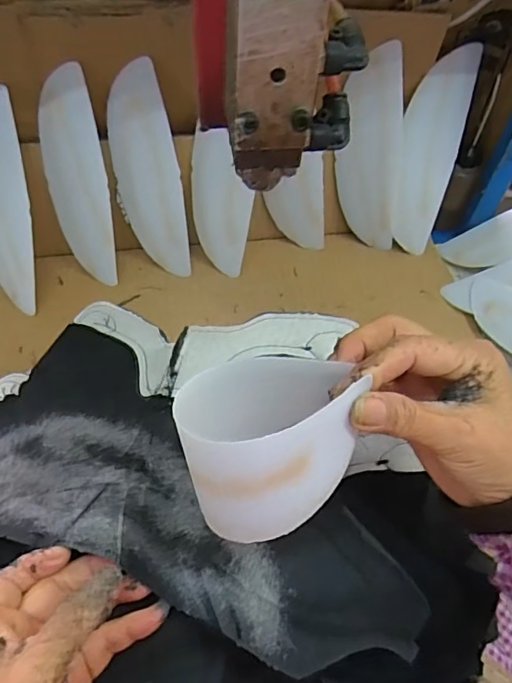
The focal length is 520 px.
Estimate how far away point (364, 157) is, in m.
0.575
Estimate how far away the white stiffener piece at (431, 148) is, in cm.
59.2
